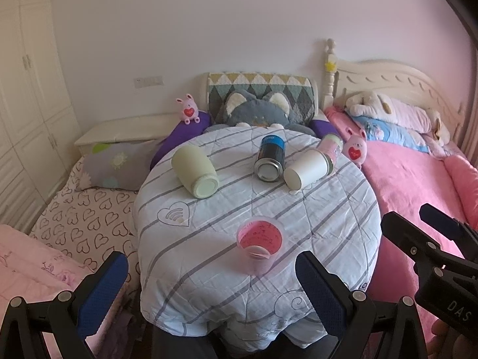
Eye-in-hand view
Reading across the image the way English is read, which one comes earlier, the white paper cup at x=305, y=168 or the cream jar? the cream jar
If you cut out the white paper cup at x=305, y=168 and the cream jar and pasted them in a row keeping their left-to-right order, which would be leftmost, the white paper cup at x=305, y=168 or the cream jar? the cream jar
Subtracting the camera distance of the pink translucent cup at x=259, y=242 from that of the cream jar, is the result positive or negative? positive
